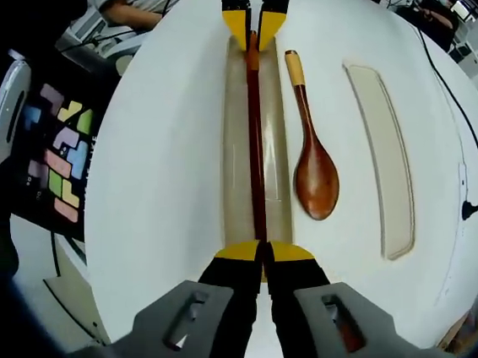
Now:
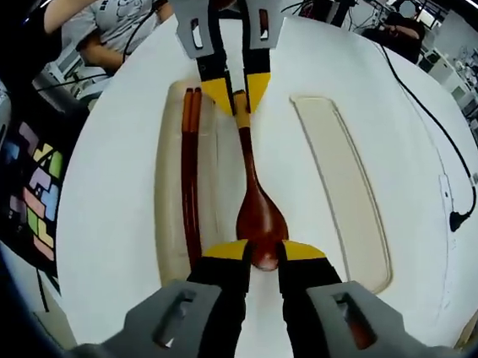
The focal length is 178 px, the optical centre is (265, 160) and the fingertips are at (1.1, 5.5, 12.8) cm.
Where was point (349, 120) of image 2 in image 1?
[392, 93]
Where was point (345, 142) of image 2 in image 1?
[389, 113]
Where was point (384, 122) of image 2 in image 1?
[419, 100]
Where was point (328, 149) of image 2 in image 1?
[376, 117]
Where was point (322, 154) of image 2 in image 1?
[370, 120]
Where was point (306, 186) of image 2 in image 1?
[356, 147]
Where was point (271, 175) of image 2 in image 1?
[327, 134]
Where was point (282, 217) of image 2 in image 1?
[335, 173]
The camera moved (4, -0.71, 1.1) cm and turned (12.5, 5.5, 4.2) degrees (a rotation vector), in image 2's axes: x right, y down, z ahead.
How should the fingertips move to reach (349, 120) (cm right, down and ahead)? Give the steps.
Same point in image 1: (392, 93)
Lens distortion: too large to triangulate
Depth by eye ≈ 20.3 cm
Right of the camera ≈ 10.5 cm
Down from the camera ≈ -5.0 cm
Offset = (right, down, depth) - fingertips = (10.5, -5.0, 20.3) - (1.1, 5.5, 12.8) = (9.4, -10.5, 7.5) cm
Would closing now pinch that exact spot? no
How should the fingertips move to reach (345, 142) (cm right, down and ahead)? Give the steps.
Same point in image 1: (389, 113)
Lens distortion: too large to triangulate
Depth by eye ≈ 18.6 cm
Right of the camera ≈ 9.0 cm
Down from the camera ≈ -2.0 cm
Offset = (right, down, depth) - fingertips = (9.0, -2.0, 18.6) - (1.1, 5.5, 12.8) = (7.9, -7.5, 5.8) cm
Would closing now pinch that exact spot? no
